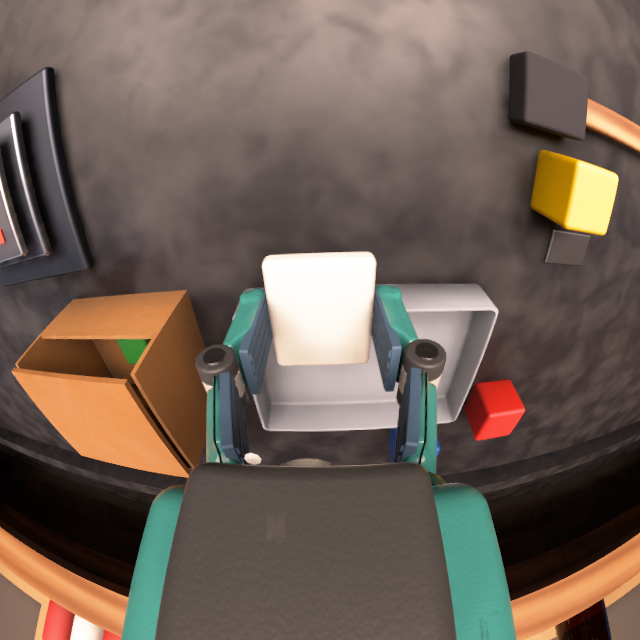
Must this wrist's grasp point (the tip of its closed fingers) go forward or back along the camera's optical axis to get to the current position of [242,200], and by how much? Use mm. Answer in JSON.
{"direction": "forward", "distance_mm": 44}

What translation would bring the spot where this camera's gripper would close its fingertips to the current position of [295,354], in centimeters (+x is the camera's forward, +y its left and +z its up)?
(1.5, 1.3, -1.5)

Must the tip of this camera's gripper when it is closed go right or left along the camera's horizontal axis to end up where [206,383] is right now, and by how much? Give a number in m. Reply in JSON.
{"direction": "left", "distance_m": 0.040}

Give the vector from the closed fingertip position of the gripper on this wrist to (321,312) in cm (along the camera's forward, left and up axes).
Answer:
(0.0, 0.0, 0.6)

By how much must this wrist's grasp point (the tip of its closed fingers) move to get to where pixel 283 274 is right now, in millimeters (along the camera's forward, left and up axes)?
(-11, 16, 21)

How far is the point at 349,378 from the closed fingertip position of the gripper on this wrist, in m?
0.141

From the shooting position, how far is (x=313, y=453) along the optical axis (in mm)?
353

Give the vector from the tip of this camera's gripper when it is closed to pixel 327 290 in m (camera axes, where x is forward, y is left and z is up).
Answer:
(-0.006, -0.003, 0.015)

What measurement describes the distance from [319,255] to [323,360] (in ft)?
0.181

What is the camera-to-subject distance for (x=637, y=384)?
30.8cm

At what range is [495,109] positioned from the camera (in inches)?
5.43

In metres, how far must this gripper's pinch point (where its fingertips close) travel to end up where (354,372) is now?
0.136

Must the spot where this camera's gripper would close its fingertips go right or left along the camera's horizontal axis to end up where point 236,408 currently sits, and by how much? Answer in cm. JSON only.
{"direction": "left", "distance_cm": 2.6}

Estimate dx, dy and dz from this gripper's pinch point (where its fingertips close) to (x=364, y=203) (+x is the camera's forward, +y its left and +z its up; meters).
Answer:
(0.045, -0.027, 0.075)

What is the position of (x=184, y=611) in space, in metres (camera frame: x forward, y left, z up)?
(0.019, 0.014, -0.030)

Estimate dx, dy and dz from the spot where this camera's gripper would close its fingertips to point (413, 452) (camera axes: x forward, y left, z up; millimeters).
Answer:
(-62, -25, -33)

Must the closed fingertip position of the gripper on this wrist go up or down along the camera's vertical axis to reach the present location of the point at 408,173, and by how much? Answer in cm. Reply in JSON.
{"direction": "up", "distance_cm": 9.2}

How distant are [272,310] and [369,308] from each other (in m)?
0.043

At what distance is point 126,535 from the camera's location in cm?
57.2

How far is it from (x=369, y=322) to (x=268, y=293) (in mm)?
48
